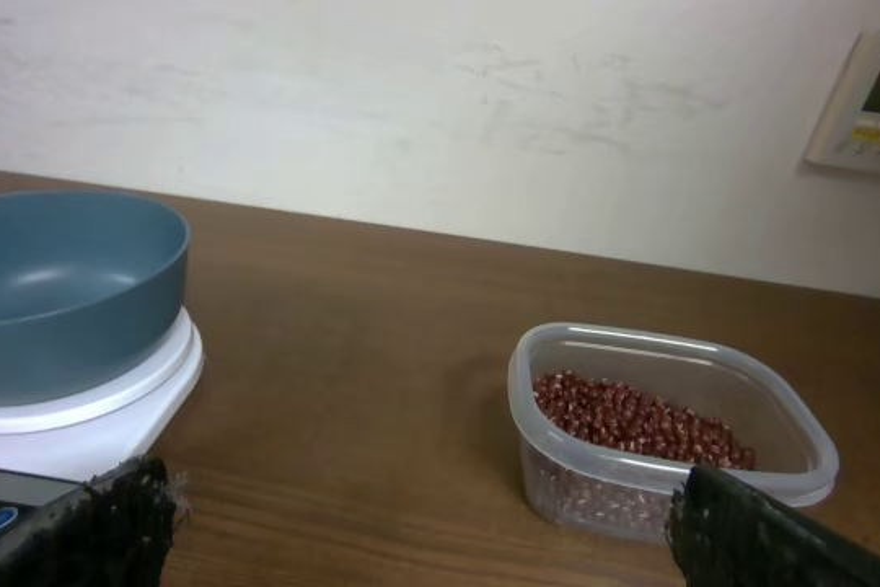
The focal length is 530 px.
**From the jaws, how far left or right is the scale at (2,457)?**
21.7 cm to the left

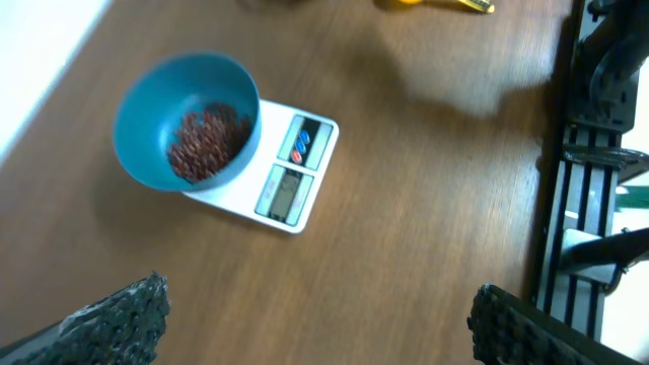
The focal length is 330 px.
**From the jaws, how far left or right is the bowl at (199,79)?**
15.8 cm to the left

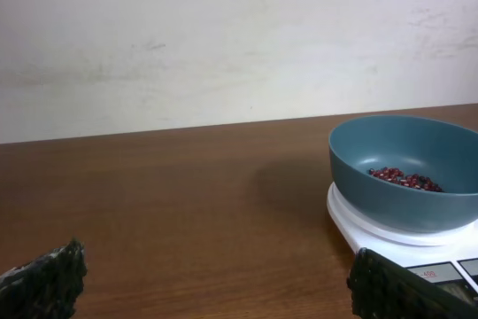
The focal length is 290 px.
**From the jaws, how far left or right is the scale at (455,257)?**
22.2 cm to the right

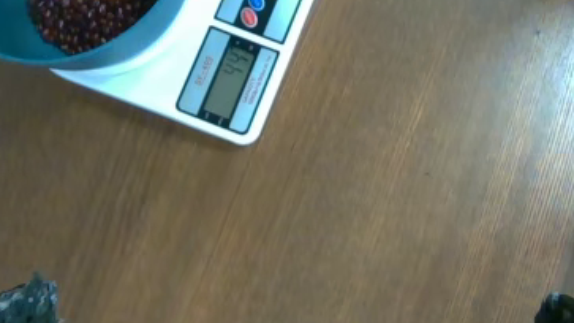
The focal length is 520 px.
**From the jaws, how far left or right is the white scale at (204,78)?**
7.2 cm to the left

